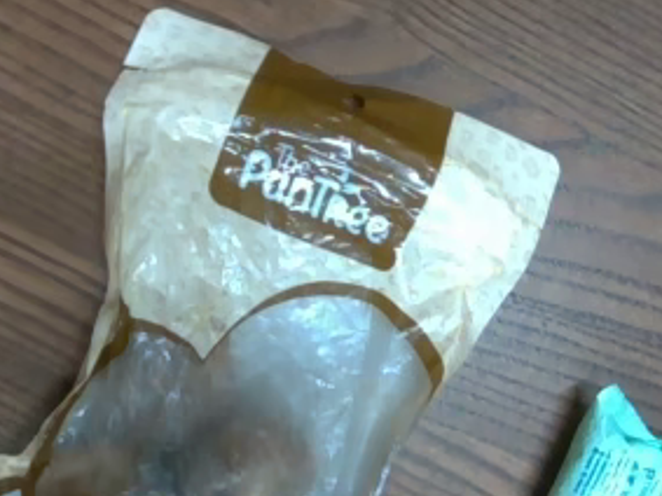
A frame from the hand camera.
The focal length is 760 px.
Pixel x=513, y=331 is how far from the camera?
about 27.9 centimeters
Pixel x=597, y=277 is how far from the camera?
about 28.3 centimeters
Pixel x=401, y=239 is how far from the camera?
about 26.0 centimeters
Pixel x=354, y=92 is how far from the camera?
about 26.9 centimeters
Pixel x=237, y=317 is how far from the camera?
about 24.3 centimeters
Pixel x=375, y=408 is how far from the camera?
about 25.2 centimeters
